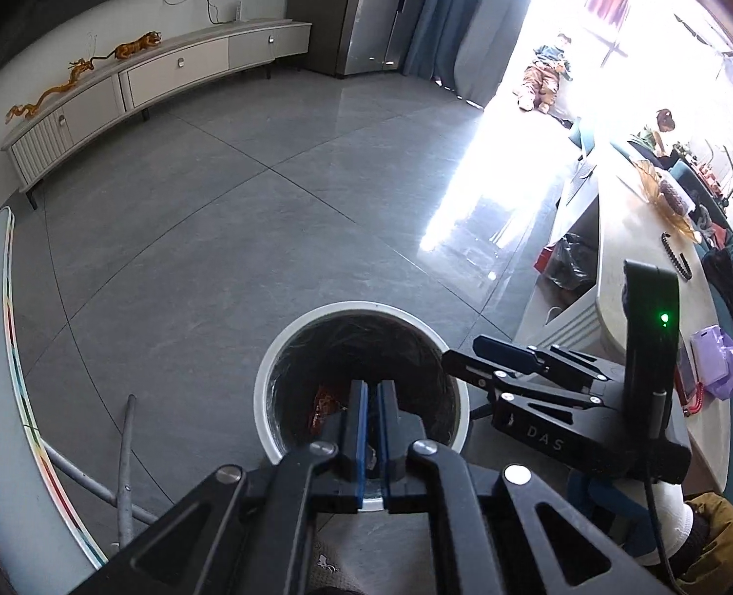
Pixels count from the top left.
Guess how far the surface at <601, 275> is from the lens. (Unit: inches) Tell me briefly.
10.9 inches, roughly.

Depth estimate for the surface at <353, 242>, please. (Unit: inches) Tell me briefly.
The depth is 30.2 inches.

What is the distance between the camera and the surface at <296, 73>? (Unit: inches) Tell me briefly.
About 58.0 inches from the camera.

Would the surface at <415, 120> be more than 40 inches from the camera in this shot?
Yep.

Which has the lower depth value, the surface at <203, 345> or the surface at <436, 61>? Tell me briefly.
The surface at <203, 345>, I think.

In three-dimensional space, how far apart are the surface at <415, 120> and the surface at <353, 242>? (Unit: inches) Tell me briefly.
About 36.4 inches, straight-line.

